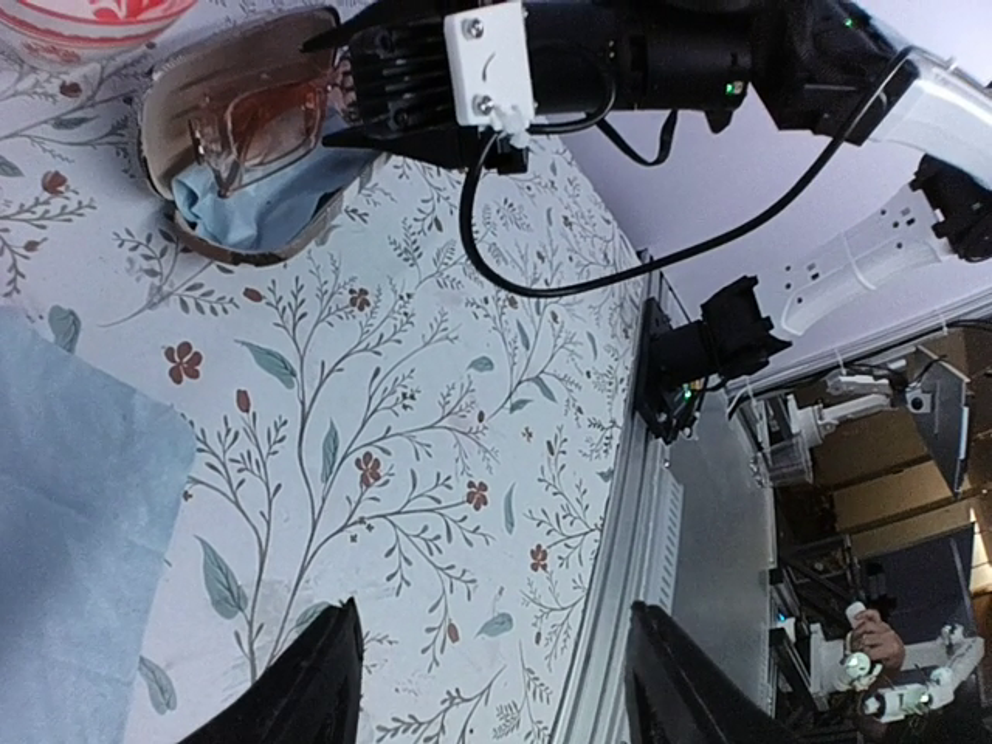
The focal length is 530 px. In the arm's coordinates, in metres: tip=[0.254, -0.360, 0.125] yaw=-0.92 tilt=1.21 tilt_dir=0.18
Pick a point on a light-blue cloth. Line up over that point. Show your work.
Light-blue cloth: pixel (95, 456)
Where the gripper would land: (238, 621)
Gap right in the picture ≈ -0.064 m
Gap up in the picture ≈ 0.044 m
Picture right, in the arm's axes = (cos(yaw), sin(yaw)) = (cos(-0.92), sin(-0.92)) = (0.606, -0.796)
Picture up, in the arm's axes = (-sin(yaw), cos(yaw)) = (0.796, 0.606)
Move = gap right × picture right + gap up × picture up = -0.064 × (0.606, -0.796) + 0.044 × (0.796, 0.606) = (-0.004, 0.078) m
Target = tip + move = (0.254, -0.360) + (-0.004, 0.078) = (0.250, -0.282) m
Distance to move = √((-0.004)² + 0.078²) = 0.078 m
Lined up before the move (within 0.02 m)? 0.078 ≥ 0.02, so no
